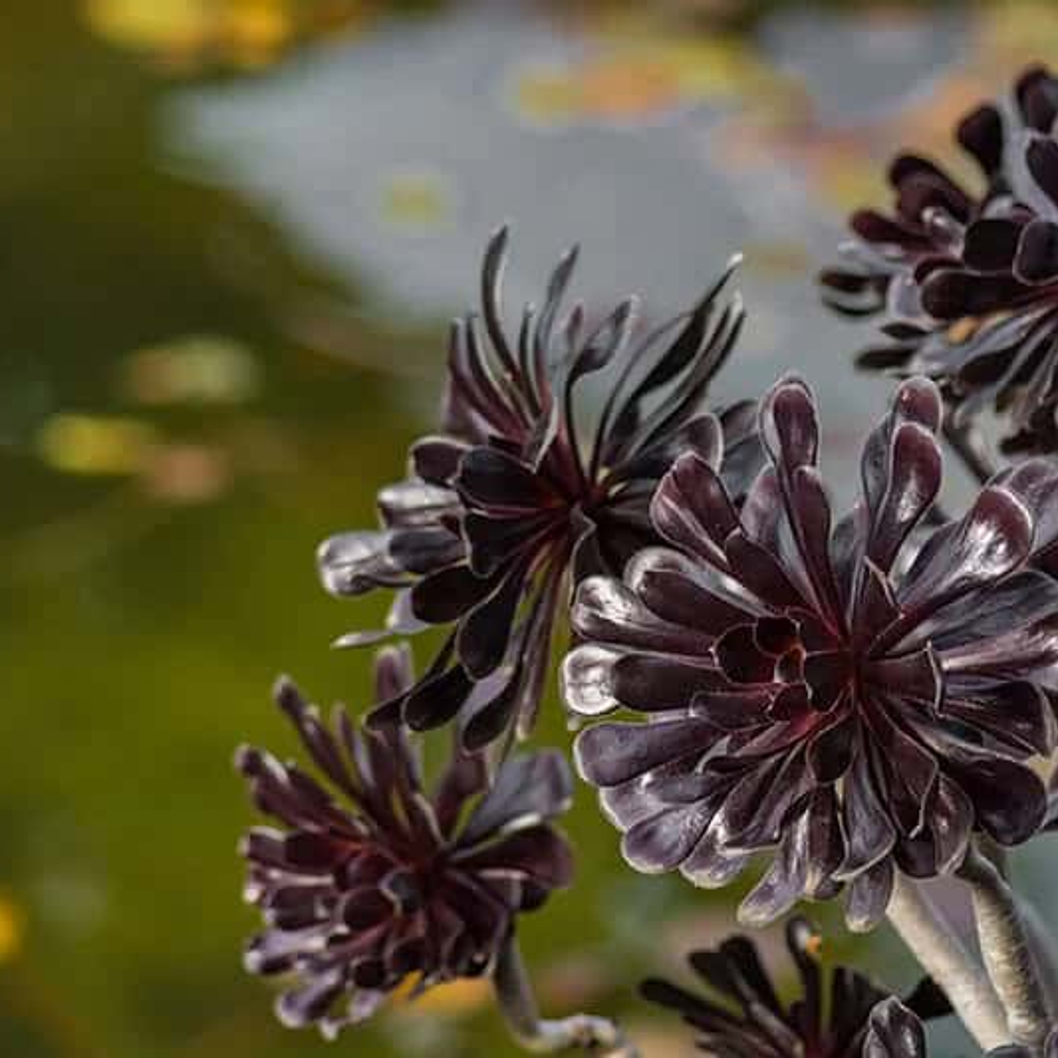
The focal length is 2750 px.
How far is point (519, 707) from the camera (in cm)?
85.7
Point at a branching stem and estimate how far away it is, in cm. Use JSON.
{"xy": [1007, 949], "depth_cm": 84.3}
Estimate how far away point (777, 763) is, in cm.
78.3
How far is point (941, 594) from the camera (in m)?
0.775
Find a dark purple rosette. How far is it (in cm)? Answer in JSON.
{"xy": [830, 665], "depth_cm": 76.6}
